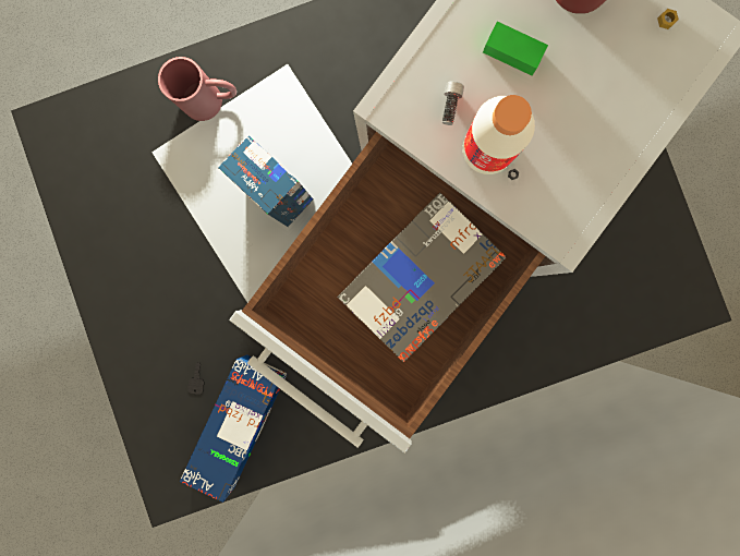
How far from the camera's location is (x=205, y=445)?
89.0 cm

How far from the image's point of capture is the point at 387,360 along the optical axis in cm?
71.0

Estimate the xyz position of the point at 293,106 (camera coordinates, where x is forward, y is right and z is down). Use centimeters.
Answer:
(96.5, -12.4, -27.8)

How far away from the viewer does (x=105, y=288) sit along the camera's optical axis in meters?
0.969

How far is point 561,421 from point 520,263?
66.6 centimetres

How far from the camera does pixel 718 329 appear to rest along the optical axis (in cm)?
158.1

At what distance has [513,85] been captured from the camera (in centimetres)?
60.4

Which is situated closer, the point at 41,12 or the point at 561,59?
the point at 561,59

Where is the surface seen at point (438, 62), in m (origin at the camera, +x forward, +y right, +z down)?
(0.608, 0.070, -0.221)

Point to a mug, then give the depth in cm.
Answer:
(186, 82), 94.9 cm

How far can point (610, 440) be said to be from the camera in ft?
3.396

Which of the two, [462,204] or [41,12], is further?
[41,12]

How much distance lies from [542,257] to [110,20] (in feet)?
5.025

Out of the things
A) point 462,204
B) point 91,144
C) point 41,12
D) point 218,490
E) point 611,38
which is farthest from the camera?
point 41,12

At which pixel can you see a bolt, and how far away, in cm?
(451,101), 59.3 cm

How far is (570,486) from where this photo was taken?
912 mm

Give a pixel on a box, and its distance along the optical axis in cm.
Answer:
(231,431), 88.9 cm

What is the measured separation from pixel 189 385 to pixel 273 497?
61.9 centimetres

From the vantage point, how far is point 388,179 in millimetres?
715

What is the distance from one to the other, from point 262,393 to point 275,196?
295 mm
